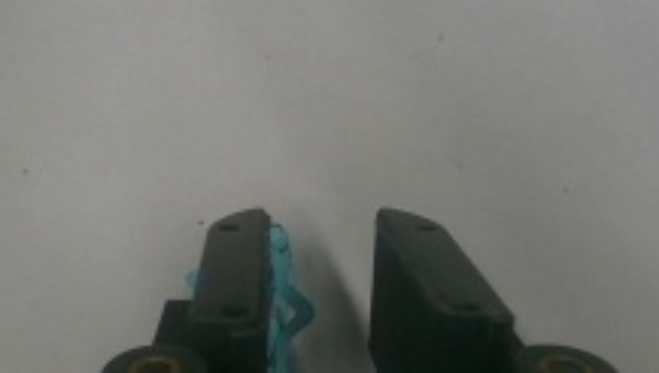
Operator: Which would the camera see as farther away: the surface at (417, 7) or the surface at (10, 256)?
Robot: surface at (417, 7)
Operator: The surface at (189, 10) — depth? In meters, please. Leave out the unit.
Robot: 0.138
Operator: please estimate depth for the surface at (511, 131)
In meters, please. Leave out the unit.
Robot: 0.133
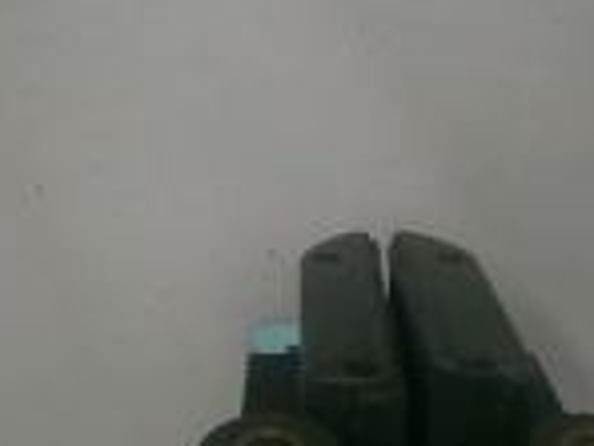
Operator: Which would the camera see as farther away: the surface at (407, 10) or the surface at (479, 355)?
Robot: surface at (407, 10)
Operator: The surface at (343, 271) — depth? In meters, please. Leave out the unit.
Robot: 0.094
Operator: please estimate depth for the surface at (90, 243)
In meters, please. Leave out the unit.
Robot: 0.128
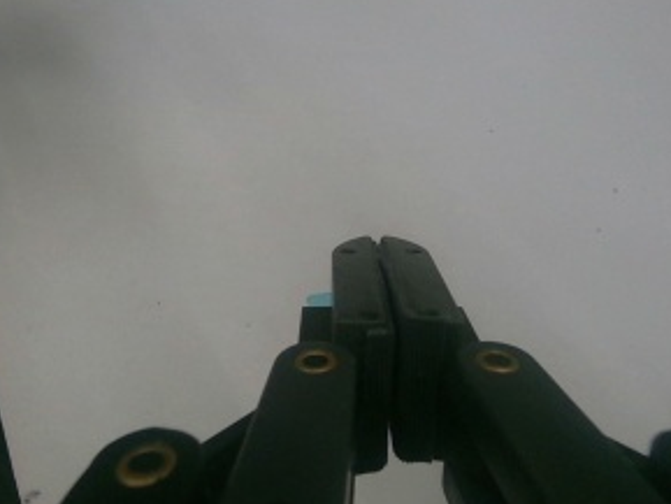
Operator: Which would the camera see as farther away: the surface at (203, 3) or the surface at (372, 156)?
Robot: surface at (203, 3)
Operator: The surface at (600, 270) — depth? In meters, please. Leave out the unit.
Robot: 0.209
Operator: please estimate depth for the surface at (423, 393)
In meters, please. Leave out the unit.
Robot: 0.077
